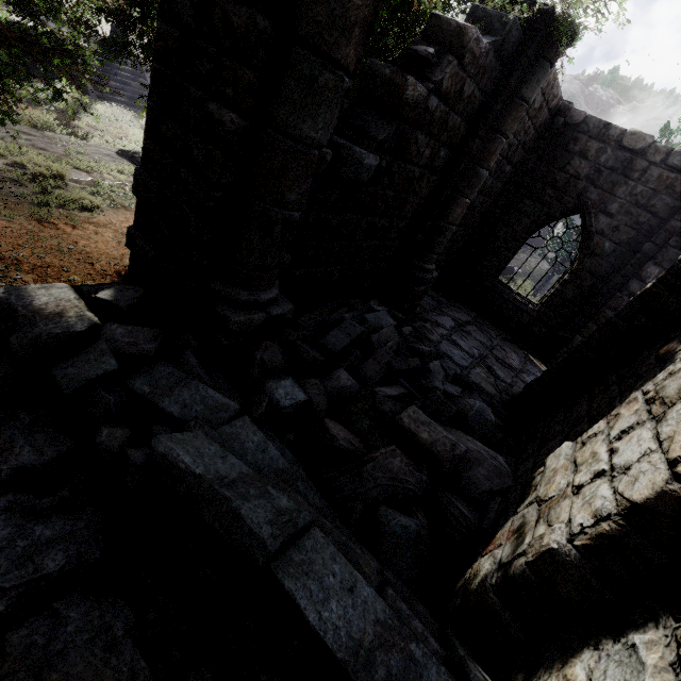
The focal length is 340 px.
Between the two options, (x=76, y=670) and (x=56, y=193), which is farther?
(x=56, y=193)

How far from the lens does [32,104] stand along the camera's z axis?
1166 cm

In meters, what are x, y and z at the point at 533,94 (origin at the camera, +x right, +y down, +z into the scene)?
(3.58, -4.57, 6.32)

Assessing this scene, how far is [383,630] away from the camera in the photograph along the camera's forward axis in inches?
70.9

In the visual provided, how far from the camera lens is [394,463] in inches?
132

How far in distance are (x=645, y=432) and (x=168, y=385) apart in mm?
3655

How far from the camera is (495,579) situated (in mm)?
2336

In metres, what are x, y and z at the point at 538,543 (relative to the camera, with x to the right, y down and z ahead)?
(1.25, 1.27, 2.14)

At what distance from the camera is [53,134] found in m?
10.4

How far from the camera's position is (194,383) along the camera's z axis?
3234mm

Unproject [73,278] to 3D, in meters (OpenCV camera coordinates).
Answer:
(-4.73, -1.11, 6.05)

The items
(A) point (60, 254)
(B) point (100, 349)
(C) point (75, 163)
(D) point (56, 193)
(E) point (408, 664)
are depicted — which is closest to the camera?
(E) point (408, 664)

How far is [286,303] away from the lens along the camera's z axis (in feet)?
14.3

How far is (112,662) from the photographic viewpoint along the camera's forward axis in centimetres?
224

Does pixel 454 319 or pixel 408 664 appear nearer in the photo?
pixel 408 664

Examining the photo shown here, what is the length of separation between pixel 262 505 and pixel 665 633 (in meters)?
1.99

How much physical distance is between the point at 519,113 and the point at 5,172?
11.0 m

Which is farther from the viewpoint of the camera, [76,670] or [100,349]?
[100,349]

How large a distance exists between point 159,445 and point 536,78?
8.18 meters

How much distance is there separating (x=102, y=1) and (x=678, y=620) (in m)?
8.20

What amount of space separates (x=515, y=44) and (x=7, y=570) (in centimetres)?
892

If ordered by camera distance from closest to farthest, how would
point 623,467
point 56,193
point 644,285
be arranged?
1. point 623,467
2. point 56,193
3. point 644,285

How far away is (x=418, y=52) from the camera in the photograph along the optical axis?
4750 millimetres
